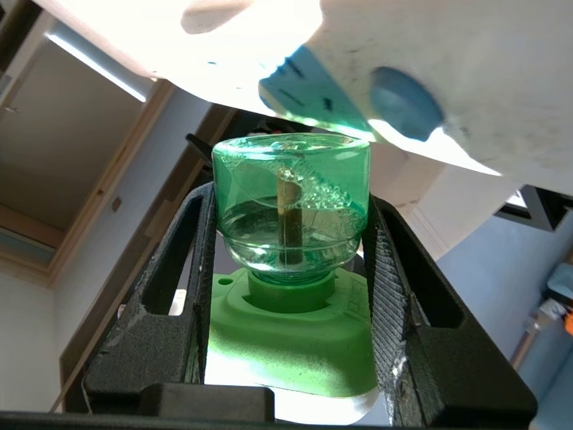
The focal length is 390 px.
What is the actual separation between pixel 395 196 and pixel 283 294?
0.270 metres

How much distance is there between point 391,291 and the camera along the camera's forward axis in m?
0.097

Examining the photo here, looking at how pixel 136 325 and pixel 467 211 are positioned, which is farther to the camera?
pixel 467 211

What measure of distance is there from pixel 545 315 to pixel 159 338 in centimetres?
188.0

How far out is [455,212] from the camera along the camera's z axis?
0.374 m

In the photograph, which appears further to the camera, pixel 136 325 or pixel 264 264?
pixel 264 264

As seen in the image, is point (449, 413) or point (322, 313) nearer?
point (449, 413)

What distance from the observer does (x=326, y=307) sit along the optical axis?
0.397 feet

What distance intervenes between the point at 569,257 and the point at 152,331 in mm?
1959

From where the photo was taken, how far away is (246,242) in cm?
11.5

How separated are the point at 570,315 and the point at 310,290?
188.1 cm

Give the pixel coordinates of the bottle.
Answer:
[291, 180]

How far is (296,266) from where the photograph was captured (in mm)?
112

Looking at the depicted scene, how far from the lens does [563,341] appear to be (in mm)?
1659

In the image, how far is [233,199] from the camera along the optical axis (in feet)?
0.369

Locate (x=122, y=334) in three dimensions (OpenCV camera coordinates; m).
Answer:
(-0.033, 0.024, 0.075)

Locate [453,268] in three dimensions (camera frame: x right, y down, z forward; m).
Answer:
(0.559, 0.180, 1.332)

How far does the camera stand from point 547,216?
50.0 cm
